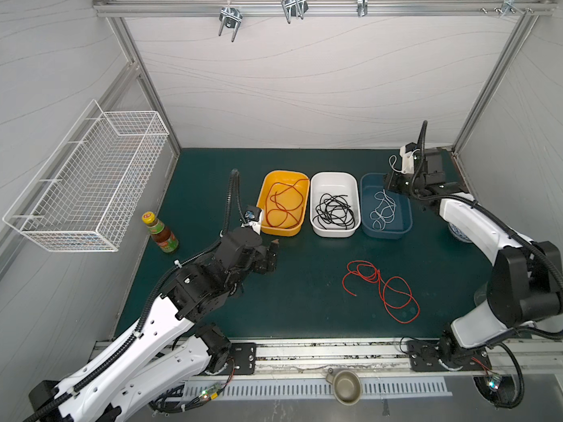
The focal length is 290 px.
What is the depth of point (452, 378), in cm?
72.7
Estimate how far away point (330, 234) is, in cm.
98.0
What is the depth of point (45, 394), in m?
0.400
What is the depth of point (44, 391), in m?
0.402
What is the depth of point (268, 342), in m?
0.783
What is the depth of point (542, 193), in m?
0.820
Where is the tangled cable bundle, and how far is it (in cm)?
(395, 293), 85.8 cm
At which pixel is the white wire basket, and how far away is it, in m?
(87, 195), 0.693 m
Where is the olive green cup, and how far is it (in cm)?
(347, 386), 70.3 cm
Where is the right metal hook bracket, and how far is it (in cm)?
(509, 3), 78.2 cm
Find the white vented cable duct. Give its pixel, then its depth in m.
(226, 390), 0.708 m
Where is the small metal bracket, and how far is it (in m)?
(362, 6), 0.801 m
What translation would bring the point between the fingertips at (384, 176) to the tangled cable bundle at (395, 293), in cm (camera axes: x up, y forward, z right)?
-34.4, -5.7, 1.7
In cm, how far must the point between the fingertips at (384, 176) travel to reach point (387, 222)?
18.4
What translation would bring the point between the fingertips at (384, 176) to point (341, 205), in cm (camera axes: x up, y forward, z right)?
-10.4, 14.2, -11.6
